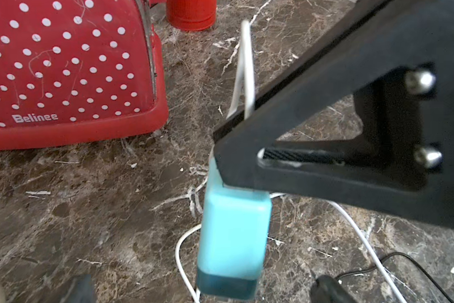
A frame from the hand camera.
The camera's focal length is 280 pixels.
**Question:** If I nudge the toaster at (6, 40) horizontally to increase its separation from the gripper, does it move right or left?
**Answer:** left

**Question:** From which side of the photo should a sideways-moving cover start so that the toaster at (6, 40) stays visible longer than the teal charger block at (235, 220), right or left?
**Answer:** right

